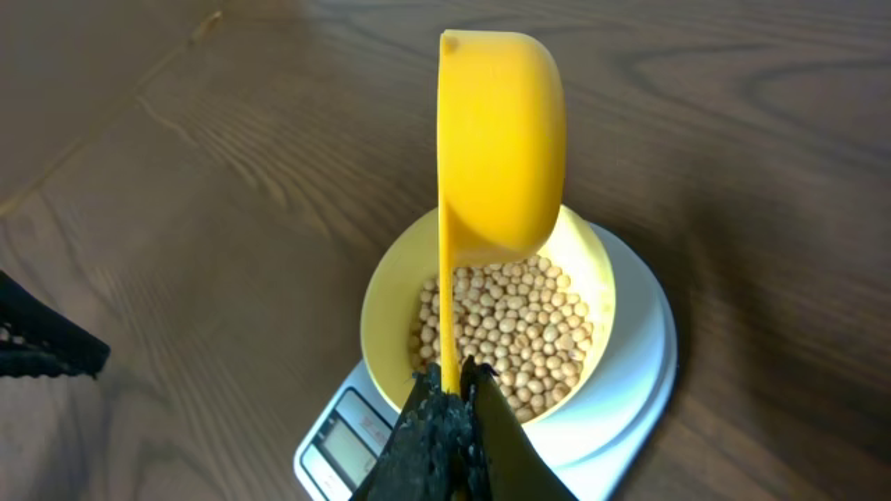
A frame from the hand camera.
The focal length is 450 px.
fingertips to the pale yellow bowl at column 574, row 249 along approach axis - 12 cm
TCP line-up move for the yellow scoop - right 1 cm; up 6 cm
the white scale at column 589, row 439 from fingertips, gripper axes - right 7 cm; down 9 cm; forward 8 cm
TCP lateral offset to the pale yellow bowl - right 6 cm
